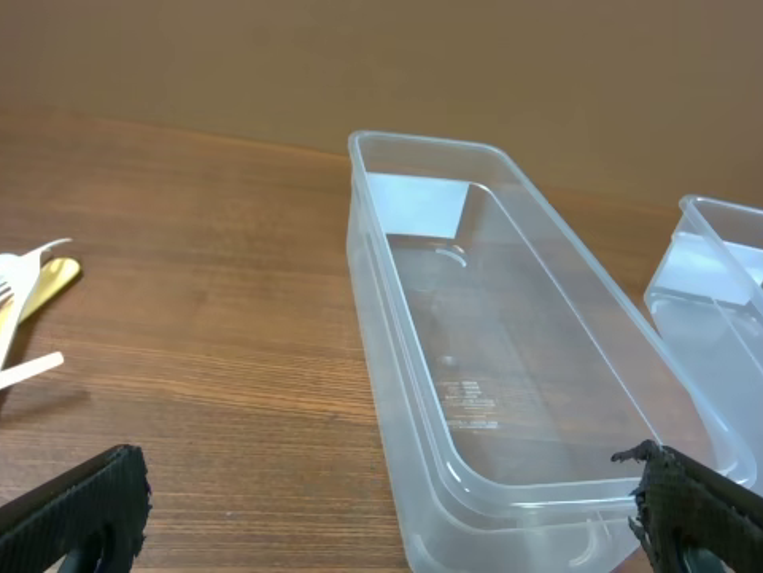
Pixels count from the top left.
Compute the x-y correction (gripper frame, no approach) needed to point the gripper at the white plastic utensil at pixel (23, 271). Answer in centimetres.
left: 24.0; down: 6.3
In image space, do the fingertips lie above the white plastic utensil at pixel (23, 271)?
no
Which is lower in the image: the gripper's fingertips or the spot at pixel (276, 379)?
the gripper's fingertips
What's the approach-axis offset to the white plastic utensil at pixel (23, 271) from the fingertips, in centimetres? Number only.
22.9
